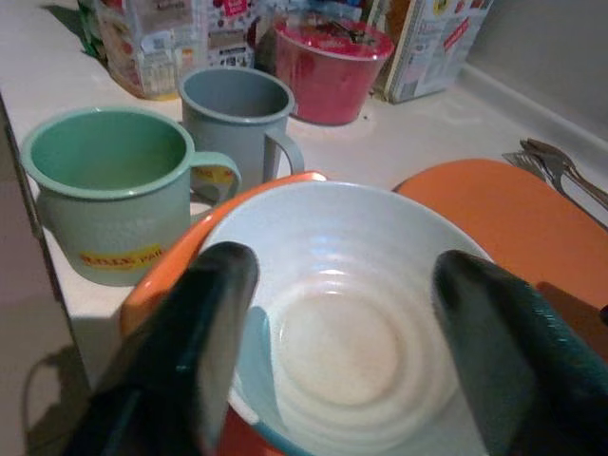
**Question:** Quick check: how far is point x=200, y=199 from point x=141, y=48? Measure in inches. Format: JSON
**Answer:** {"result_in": 6.5}

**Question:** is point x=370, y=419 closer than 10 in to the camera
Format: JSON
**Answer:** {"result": true}

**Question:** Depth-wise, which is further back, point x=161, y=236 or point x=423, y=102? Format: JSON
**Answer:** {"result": "point x=423, y=102"}

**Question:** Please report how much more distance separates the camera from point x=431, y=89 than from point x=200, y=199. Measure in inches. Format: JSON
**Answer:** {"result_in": 8.7}

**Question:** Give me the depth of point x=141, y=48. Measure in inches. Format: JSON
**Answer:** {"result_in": 13.7}

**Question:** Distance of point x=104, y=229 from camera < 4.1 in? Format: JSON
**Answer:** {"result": false}

